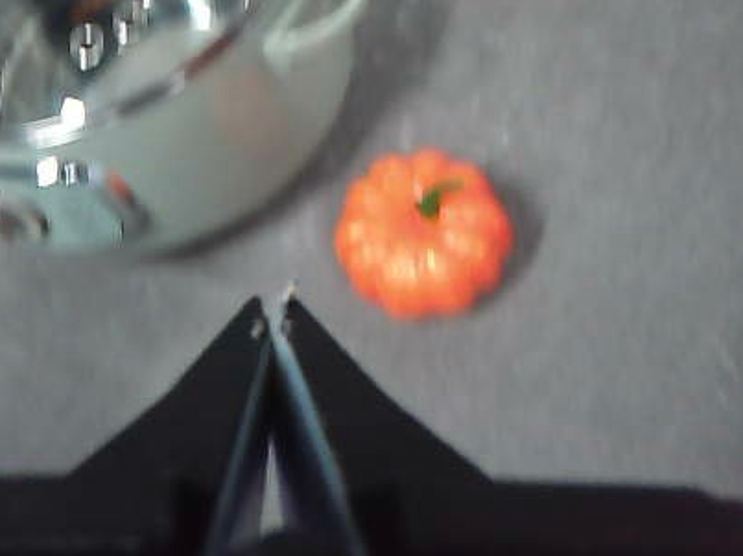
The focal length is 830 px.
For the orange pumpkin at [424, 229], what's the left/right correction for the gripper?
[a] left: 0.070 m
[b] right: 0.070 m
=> b
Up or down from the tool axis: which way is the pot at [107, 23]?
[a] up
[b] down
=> b
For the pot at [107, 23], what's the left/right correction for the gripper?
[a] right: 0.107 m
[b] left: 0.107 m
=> b
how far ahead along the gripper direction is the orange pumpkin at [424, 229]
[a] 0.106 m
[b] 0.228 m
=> b
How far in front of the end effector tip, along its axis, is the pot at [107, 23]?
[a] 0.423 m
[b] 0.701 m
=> a
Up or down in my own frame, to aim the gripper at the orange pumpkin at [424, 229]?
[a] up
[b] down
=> b
